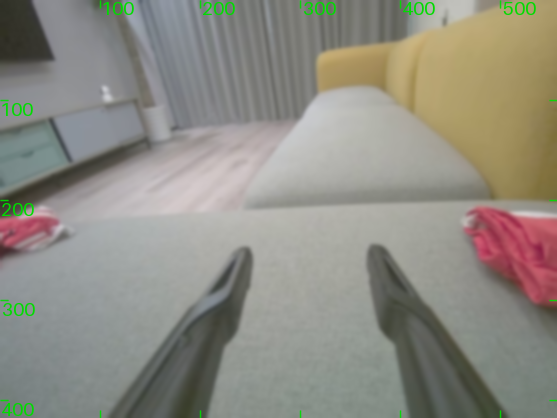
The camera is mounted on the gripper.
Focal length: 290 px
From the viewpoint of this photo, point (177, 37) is 3.60 metres away.
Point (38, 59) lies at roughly 2.29 metres from the camera.
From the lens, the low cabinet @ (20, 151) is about 1.90 metres away.
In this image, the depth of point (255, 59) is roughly 3.52 metres.
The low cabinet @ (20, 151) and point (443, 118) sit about 2.35 metres from each other.
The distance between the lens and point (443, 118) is 0.93 metres.
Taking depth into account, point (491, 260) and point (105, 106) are 2.94 metres apart.
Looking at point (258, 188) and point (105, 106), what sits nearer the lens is point (258, 188).
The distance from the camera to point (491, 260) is 0.24 metres.
